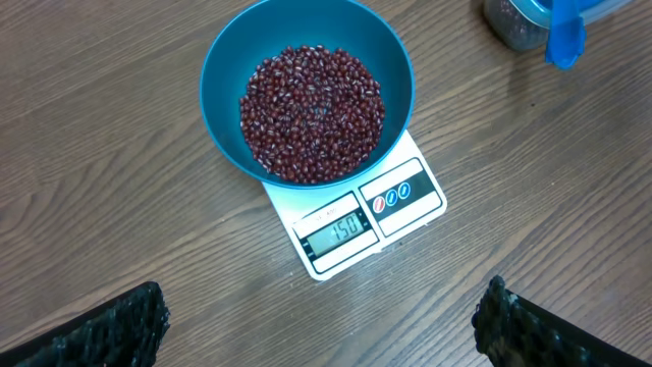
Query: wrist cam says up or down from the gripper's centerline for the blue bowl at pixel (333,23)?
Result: up
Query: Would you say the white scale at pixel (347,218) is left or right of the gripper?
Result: right
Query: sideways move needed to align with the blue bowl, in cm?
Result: right 0.6 cm
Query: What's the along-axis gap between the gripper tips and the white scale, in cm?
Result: 20.3 cm
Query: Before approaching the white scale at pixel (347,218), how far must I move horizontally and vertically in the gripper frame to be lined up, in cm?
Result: right 2.0 cm / down 9.9 cm
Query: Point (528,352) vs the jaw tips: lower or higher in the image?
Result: lower
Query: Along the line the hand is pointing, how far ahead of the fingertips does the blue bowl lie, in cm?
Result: 26.2 cm
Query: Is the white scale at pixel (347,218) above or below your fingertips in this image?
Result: above
